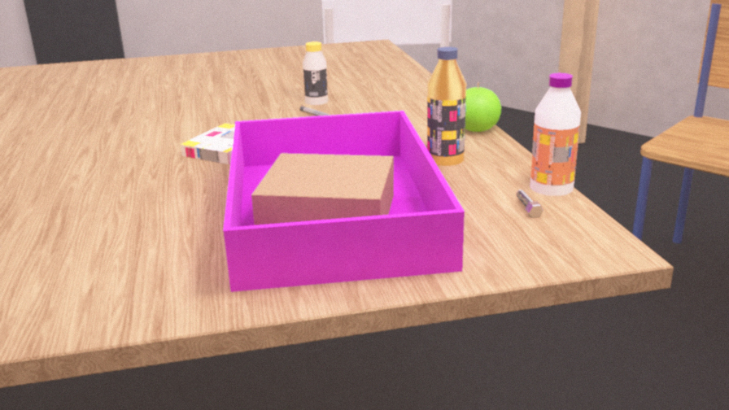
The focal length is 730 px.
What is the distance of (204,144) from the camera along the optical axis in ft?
3.877

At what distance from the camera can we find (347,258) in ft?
2.629

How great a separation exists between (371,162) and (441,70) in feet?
0.667

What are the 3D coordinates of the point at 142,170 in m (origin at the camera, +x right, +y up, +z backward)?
(-0.347, 0.054, -1.143)

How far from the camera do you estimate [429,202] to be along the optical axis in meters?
0.956

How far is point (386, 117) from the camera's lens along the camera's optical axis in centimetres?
113.4

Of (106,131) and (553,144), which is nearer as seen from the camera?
(553,144)

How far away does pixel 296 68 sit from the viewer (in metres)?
1.719

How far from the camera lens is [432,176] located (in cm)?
92.2

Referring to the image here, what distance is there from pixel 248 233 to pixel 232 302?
0.249 feet

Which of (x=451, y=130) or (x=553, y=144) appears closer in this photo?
(x=553, y=144)

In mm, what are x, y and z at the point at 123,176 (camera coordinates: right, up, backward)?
(-370, 43, -1120)

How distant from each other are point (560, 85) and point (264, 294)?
477 mm

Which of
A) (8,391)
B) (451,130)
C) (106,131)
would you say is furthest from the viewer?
(8,391)

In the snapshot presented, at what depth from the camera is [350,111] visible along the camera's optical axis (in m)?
1.395

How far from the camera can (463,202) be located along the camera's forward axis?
3.275ft

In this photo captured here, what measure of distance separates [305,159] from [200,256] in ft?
0.680
